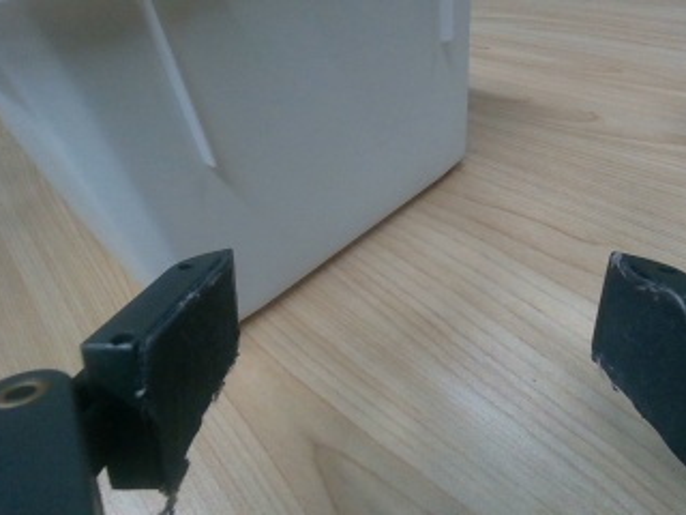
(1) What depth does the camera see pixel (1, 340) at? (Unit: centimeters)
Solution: Around 19.7 centimeters.
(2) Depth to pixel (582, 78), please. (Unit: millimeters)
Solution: Pixel (582, 78) sits about 283 millimeters away.
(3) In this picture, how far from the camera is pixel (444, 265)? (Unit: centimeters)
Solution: It's about 18.4 centimeters away.
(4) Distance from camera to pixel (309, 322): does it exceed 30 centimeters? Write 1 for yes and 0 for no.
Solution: 0
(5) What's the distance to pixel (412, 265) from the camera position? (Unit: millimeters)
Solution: Looks like 187 millimeters.
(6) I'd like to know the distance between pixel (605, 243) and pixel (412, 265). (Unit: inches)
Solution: ~3.0 inches
